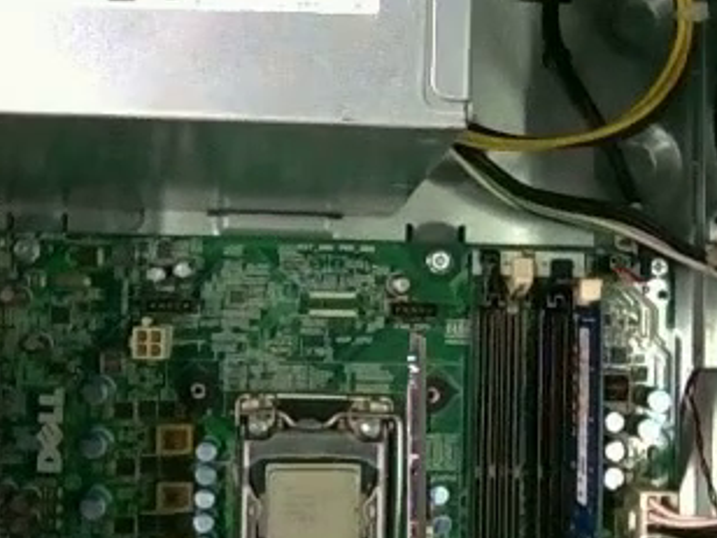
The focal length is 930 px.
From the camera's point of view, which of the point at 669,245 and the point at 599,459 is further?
the point at 669,245

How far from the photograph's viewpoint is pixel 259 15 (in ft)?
0.518

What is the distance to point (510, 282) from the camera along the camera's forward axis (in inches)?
11.25

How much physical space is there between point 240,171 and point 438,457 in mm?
128

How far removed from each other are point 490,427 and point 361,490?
0.148 ft

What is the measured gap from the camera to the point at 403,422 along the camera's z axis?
0.293 meters

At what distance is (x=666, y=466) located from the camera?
0.295 metres

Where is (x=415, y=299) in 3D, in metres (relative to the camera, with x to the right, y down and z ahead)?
(0.018, 0.010, 0.298)

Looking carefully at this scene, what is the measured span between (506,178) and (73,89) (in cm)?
16.4

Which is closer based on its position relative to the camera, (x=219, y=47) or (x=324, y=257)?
(x=219, y=47)

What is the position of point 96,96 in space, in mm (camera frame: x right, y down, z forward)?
(-44, -29, 156)

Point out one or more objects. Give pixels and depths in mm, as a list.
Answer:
- processor socket (306, 513): 288 mm
- long black memory sockets (534, 459): 293 mm

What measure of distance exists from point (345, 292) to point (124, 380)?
7.6 cm

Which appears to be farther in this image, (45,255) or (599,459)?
(45,255)

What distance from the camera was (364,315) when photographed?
0.297 m

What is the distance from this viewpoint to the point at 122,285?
0.966 ft

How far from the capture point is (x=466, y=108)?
159mm

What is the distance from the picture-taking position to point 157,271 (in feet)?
0.930
